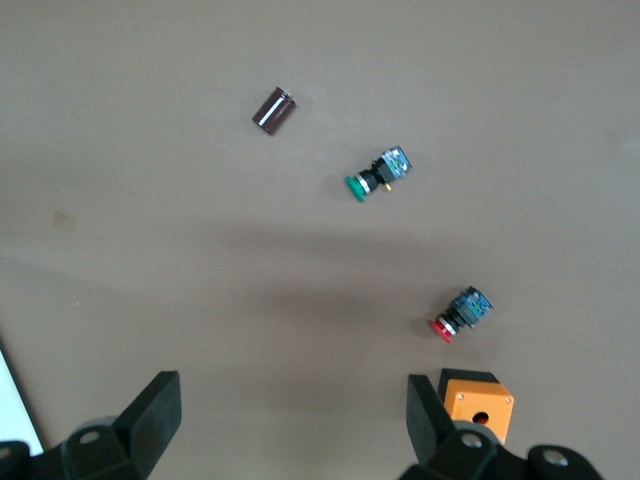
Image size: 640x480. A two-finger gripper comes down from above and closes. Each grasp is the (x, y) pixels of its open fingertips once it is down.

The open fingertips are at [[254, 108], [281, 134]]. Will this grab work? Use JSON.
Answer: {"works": true}

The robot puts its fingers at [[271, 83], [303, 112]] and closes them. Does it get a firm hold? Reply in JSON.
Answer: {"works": true}

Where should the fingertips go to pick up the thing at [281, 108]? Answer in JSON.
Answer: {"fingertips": [[259, 99], [290, 126]]}

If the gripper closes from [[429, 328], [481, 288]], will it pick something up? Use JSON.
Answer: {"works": true}

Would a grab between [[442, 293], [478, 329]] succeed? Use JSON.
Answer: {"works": true}

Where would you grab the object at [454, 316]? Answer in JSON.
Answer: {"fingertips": [[441, 291], [479, 332]]}

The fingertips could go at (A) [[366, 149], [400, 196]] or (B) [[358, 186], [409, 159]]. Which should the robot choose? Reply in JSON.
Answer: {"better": "A", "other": "finger_hits_object"}

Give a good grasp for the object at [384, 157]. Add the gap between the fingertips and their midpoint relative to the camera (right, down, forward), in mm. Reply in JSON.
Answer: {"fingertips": [[365, 156], [391, 196]], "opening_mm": 61, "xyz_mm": [73, -84, 501]}

